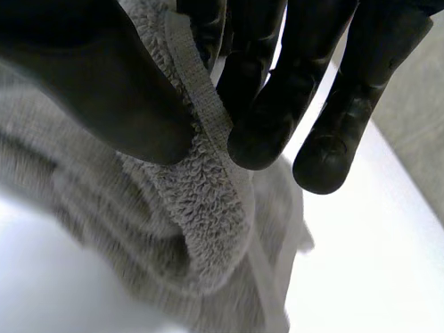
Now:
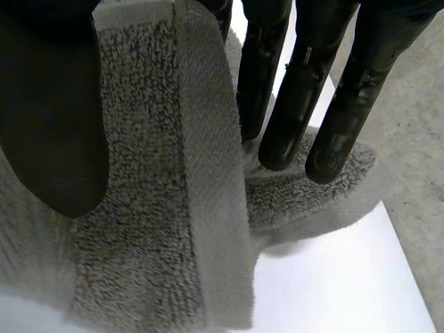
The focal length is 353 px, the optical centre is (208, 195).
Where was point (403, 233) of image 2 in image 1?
out of view
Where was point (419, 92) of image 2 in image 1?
out of view
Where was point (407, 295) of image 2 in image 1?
out of view
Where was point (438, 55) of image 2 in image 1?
out of view
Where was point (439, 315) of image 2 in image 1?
out of view
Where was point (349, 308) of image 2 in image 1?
out of view
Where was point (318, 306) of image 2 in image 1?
[429, 330]
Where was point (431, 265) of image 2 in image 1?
out of view
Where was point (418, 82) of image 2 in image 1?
out of view
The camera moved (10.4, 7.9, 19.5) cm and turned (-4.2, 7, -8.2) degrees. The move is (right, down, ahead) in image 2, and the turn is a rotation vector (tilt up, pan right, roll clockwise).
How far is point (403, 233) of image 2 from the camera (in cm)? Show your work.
Match in image 1: out of view, so can't triangulate
Depth ~ 45.5 cm
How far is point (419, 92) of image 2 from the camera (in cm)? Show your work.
Match in image 1: out of view, so can't triangulate
Depth ~ 44.5 cm
